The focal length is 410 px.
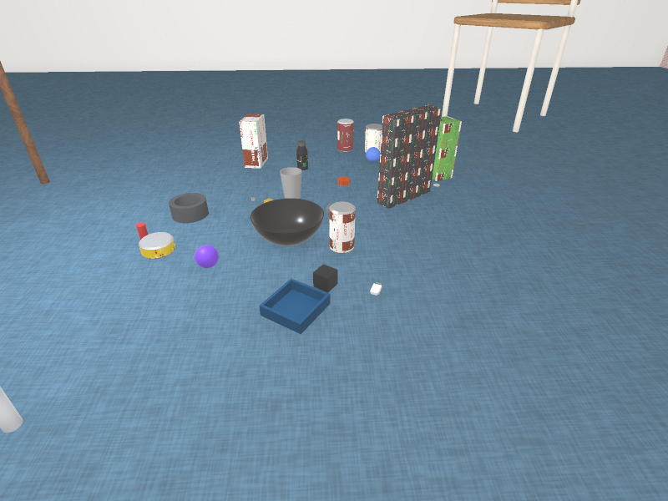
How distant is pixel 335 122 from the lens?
207.4 centimetres

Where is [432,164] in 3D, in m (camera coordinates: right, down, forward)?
(0.322, -0.281, 1.325)

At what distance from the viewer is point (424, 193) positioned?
4.482 feet

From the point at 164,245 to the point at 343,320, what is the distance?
0.512 metres

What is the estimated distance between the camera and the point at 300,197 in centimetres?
130.7

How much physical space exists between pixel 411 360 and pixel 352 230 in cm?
38.9

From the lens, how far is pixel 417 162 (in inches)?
49.93

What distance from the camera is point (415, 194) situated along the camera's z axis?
133.7cm

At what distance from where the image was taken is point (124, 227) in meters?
1.180

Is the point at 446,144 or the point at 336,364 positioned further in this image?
the point at 446,144

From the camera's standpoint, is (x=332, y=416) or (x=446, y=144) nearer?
(x=332, y=416)

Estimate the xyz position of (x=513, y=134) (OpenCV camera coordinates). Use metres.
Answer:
(0.846, -0.548, 1.916)

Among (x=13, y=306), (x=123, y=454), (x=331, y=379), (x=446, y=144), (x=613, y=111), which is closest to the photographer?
(x=123, y=454)

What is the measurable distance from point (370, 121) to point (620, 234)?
1281 mm

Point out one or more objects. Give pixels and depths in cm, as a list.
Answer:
- can (341,227): 102.0 cm
- cube (325,278): 91.4 cm
- tray (295,306): 89.0 cm
- bottle (302,155): 150.8 cm

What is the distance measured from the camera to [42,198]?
1.339 m

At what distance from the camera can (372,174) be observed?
1.512m

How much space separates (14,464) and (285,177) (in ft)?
2.946
